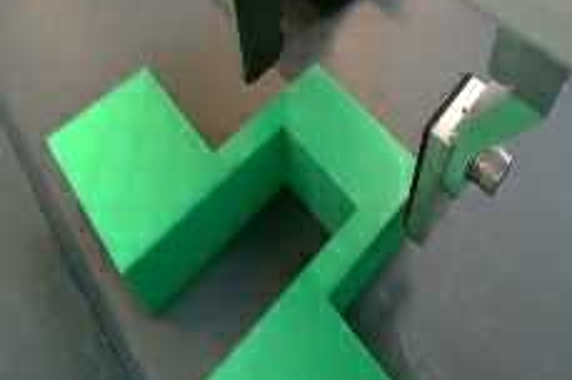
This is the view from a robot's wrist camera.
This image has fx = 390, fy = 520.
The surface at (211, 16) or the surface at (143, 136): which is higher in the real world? the surface at (143, 136)
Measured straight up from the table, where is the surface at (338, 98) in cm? 3.0 cm
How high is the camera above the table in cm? 14.7 cm
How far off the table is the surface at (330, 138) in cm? 3.0 cm
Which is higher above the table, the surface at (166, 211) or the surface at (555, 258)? the surface at (166, 211)
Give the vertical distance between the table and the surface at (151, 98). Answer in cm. 3.0 cm
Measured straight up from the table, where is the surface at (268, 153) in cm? 2.4 cm
